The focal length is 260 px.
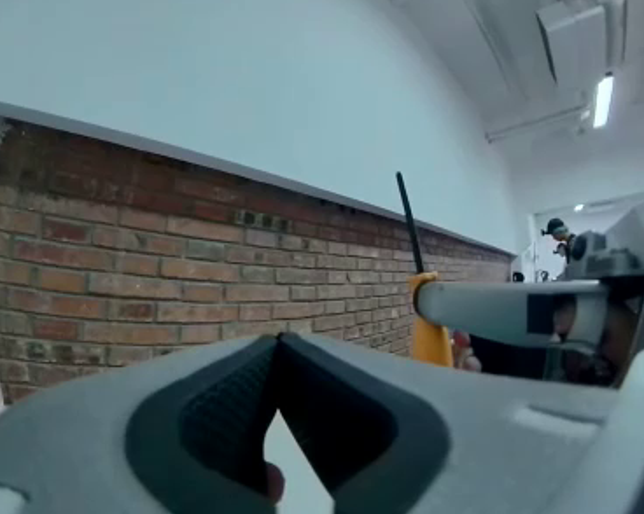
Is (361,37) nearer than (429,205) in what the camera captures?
Yes

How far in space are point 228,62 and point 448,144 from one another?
1.748 metres

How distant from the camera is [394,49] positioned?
4.311 ft

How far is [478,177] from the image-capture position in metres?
2.385

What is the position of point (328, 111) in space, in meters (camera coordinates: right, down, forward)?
(0.034, -0.515, 0.849)

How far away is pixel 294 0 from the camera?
0.744 metres

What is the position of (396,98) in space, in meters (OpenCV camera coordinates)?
(0.421, -0.821, 1.241)

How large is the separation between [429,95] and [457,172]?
0.611 m

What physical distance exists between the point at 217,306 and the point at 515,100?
3984 mm

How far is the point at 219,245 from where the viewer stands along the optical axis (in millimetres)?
728

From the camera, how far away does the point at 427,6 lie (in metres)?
1.545

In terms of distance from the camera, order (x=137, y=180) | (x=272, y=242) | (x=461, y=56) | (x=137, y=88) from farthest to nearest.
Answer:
(x=461, y=56) > (x=272, y=242) > (x=137, y=180) > (x=137, y=88)

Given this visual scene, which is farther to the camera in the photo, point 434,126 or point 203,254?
point 434,126

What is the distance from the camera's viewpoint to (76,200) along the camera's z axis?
0.451m

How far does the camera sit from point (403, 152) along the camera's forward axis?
1.239 m

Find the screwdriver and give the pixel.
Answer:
(431,345)

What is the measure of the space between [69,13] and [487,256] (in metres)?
3.749

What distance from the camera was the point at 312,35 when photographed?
2.645 ft
